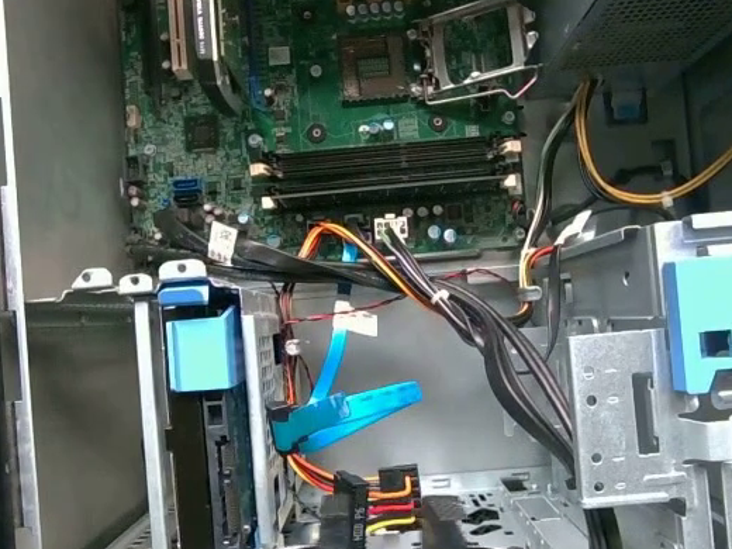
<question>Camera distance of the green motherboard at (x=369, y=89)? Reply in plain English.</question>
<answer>From the lens, the green motherboard at (x=369, y=89) is about 35.3cm away.</answer>
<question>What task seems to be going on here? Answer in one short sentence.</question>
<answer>A desktop computer seems to be being taken apart or put together.</answer>
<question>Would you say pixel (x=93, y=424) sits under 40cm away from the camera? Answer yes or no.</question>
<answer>Yes</answer>
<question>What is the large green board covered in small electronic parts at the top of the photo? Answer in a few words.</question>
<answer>A computer motherboard</answer>
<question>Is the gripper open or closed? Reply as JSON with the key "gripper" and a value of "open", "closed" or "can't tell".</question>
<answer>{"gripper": "can't tell"}</answer>
